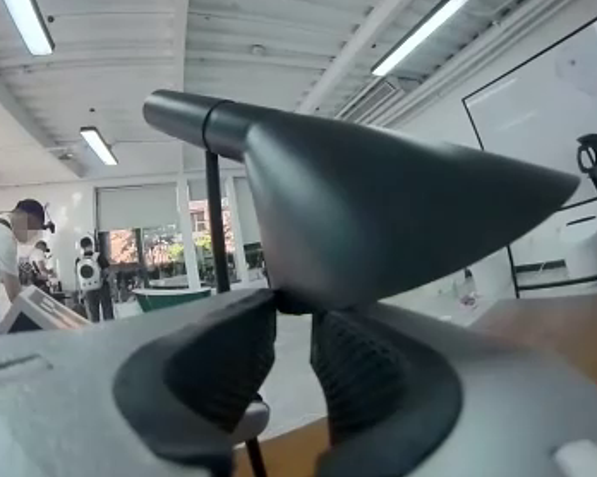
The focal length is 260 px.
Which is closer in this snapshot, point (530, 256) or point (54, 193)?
point (530, 256)

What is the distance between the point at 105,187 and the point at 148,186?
837 mm

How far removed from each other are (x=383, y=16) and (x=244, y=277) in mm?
4291

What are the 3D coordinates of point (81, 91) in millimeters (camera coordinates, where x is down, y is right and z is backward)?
(-1421, -2398, -1994)

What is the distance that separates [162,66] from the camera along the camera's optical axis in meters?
1.994

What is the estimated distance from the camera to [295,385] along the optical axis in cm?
211.5

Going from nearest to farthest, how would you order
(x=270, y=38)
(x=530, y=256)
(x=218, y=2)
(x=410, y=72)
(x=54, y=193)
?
(x=218, y=2)
(x=270, y=38)
(x=530, y=256)
(x=410, y=72)
(x=54, y=193)

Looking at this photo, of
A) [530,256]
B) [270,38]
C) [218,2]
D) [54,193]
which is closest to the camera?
[218,2]

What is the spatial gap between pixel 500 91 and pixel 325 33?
1728mm

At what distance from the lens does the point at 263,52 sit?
2.094m

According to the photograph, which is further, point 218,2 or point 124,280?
point 124,280

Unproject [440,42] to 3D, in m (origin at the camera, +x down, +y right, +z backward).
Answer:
(-2.273, 1.787, -2.312)

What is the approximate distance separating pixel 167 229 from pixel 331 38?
4166 mm

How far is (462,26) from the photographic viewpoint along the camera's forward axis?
2.036m

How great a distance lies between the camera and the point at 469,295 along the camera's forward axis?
2.644m

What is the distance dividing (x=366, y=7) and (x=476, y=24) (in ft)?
5.167

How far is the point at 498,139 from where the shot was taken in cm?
135.4

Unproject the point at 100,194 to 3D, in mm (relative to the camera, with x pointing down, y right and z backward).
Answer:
(-613, -3711, -4138)

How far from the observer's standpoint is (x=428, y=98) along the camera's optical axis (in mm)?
3056

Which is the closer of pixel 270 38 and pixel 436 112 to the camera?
pixel 270 38

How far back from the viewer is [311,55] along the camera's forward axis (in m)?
2.338

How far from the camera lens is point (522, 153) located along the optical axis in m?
1.248

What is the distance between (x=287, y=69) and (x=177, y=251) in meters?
3.687
